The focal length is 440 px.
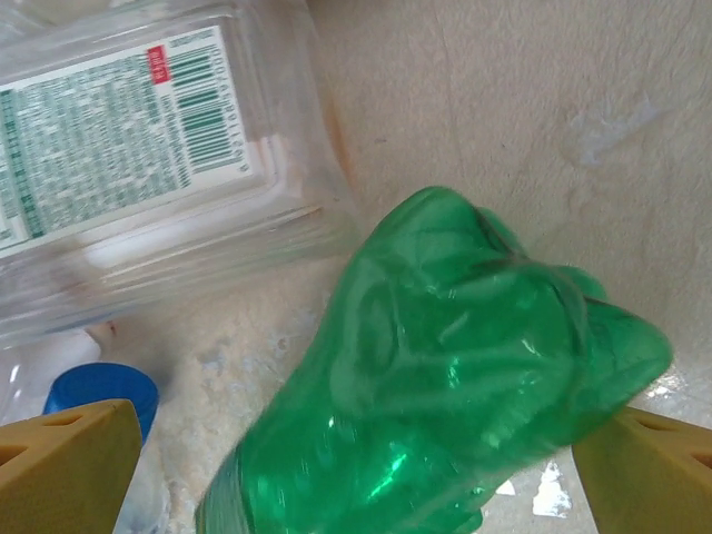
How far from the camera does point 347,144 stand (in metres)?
0.129

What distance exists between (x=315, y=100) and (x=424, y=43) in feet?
0.114

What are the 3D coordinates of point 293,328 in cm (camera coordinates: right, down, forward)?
(-2.0, 2.1, 14.2)

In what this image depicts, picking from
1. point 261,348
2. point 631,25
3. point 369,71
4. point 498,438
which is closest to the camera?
point 498,438

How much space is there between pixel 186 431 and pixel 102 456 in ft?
0.281

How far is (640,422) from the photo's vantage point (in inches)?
3.12

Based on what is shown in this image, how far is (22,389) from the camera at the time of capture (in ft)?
0.591

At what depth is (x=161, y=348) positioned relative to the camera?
0.531 ft

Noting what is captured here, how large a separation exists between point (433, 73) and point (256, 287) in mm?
84

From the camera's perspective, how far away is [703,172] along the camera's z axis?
0.102 metres

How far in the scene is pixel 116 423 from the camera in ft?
0.285

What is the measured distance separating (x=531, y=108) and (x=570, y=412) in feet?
0.249

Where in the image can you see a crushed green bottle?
(445, 379)

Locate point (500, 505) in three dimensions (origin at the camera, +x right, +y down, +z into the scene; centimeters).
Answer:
(4.3, 7.1, 12.8)

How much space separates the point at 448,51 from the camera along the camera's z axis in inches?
4.57

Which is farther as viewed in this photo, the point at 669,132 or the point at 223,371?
the point at 223,371

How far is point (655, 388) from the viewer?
11.1 centimetres

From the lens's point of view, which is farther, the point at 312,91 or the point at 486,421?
the point at 312,91
